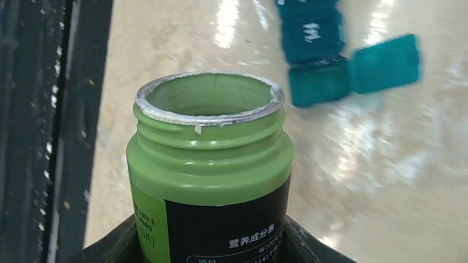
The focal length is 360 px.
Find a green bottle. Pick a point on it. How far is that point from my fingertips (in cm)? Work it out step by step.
Where the fingertips would meet: at (212, 220), depth ≈ 14.9 cm
Green bottle: at (209, 153), depth ≈ 8.8 cm
Ahead = object depth - fingertip depth = 8.8 - 14.9 = -6.1 cm
Right of the fingertips ≈ 0.0 cm
Down from the fingertips ≈ -2.4 cm
Straight-line distance = sqrt(ahead^2 + right^2 + down^2) = sqrt((-6.1)^2 + 0.0^2 + (-2.4)^2) = 6.6 cm
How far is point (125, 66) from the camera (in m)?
0.284
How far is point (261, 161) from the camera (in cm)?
9.3
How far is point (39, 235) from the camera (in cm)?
31.7
